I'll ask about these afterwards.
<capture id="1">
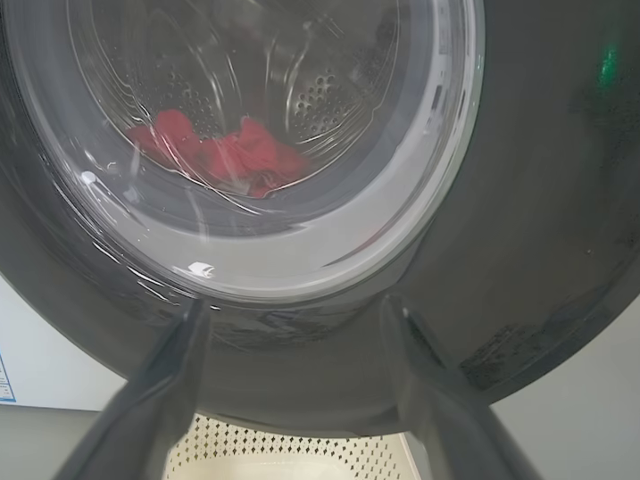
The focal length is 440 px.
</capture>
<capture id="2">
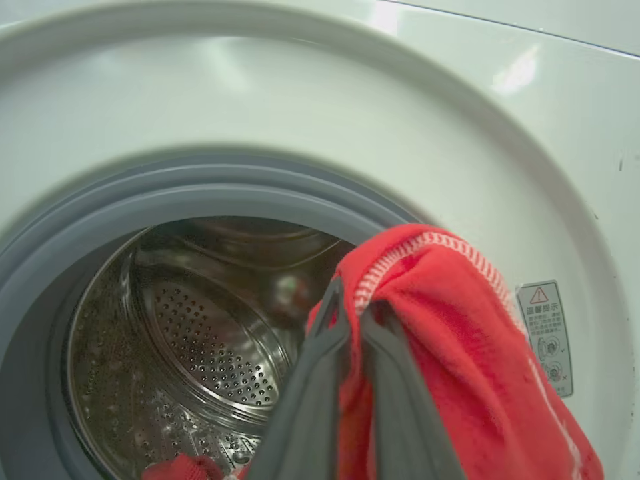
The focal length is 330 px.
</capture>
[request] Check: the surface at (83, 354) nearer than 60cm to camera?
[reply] yes
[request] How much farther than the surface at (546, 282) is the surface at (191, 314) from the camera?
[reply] The additional distance from the camera to the surface at (191, 314), beyond the surface at (546, 282), is 29.1cm.
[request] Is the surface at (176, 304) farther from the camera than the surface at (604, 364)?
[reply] yes
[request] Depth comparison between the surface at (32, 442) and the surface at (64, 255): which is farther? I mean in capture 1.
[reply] Of the surface at (32, 442) and the surface at (64, 255), the more remote from the camera is the surface at (32, 442).
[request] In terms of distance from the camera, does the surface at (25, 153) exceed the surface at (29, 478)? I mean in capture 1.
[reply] no
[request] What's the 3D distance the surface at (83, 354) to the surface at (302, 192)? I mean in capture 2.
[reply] The 3D distance between the surface at (83, 354) and the surface at (302, 192) comes to 24.7cm.
